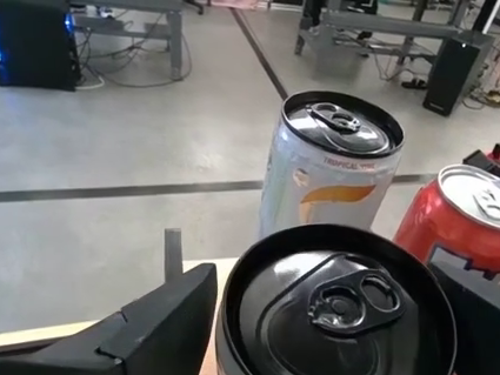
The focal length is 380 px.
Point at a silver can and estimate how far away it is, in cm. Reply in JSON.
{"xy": [326, 159], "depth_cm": 14.6}
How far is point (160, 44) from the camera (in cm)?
321.9
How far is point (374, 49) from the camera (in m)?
3.408
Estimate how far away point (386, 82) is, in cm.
361.5
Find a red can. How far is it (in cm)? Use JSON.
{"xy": [471, 229], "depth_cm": 18.9}
